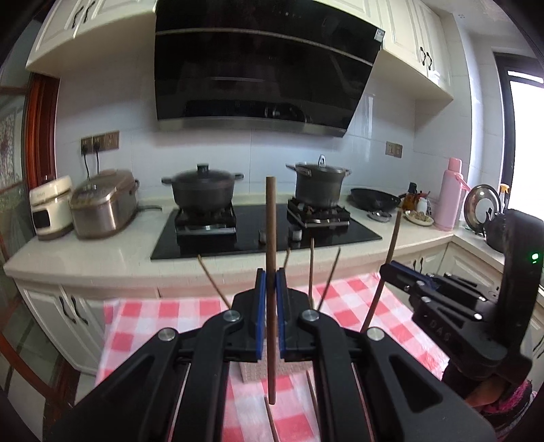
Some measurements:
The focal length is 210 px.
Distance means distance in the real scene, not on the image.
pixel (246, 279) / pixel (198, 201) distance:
30.5 cm
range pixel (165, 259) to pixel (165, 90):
63.7 cm
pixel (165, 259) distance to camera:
52.6 cm
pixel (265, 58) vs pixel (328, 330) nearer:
Pixel (328, 330)
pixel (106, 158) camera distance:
78.4 cm
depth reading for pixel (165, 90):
62.1 cm
